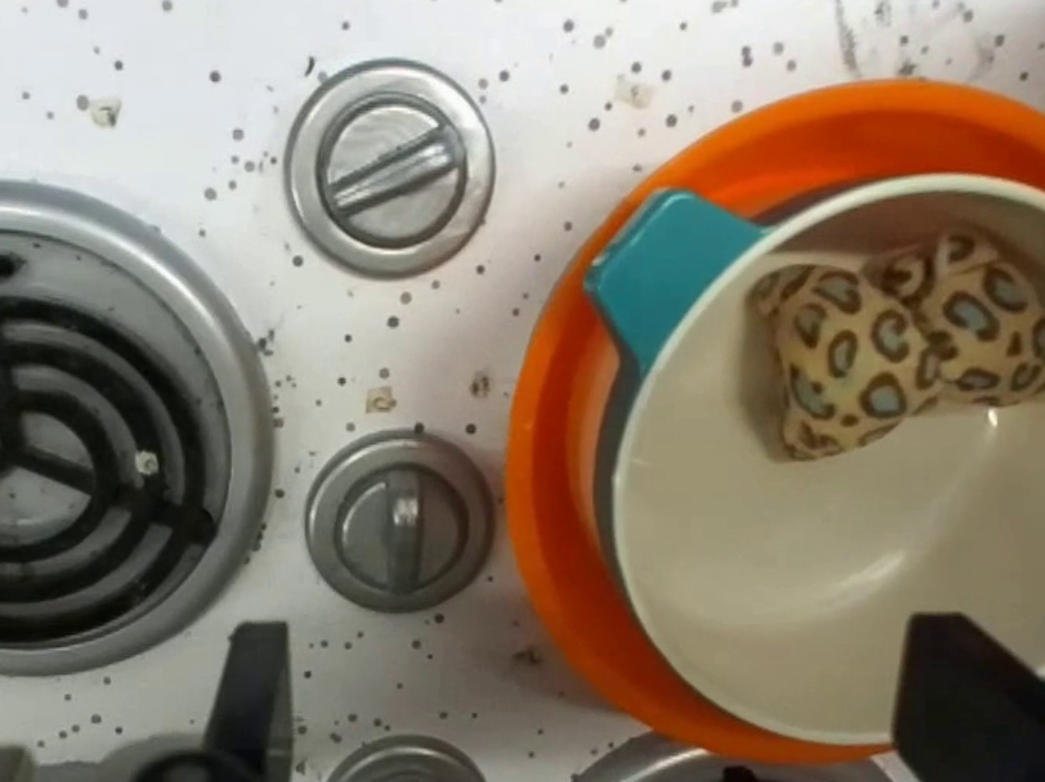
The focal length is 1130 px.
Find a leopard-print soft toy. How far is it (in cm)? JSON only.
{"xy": [909, 335], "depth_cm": 25.1}
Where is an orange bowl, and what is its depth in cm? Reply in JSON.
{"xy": [881, 128], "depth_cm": 23.8}
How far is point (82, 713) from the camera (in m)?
0.336
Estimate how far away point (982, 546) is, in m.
0.281
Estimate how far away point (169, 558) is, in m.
0.304
